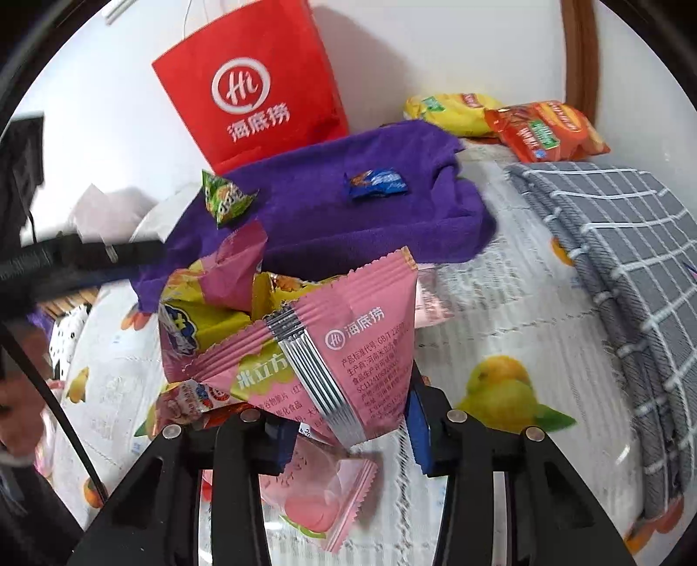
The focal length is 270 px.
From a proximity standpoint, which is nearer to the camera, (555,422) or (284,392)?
(284,392)

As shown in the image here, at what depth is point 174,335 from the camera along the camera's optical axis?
0.15 m

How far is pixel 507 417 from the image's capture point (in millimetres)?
119

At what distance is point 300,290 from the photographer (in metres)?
0.14

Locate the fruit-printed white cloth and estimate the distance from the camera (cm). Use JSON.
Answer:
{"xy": [488, 331], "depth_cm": 15.3}

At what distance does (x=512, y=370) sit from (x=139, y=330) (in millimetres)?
359

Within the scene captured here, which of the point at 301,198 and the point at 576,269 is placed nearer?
the point at 576,269

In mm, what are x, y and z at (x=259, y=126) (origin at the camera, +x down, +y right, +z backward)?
(-242, -134, -309)

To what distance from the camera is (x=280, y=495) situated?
0.10 meters

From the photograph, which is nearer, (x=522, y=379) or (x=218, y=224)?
(x=522, y=379)

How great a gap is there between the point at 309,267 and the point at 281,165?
211 millimetres

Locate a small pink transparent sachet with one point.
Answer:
(323, 501)

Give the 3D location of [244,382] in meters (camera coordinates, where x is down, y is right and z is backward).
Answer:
(0.027, -0.034, -0.076)

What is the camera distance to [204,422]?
140mm

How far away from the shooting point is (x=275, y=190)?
1.042 feet

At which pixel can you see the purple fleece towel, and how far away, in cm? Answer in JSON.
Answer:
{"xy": [349, 209], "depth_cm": 25.2}

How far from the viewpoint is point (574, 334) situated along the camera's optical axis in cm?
13.2

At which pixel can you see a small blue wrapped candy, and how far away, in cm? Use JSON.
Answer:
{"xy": [377, 183], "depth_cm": 24.9}

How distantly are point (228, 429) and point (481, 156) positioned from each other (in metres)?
0.36

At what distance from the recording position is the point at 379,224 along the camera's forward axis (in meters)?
0.23

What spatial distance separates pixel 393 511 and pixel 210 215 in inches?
14.78

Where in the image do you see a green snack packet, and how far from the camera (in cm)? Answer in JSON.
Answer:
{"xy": [227, 198], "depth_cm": 27.8}
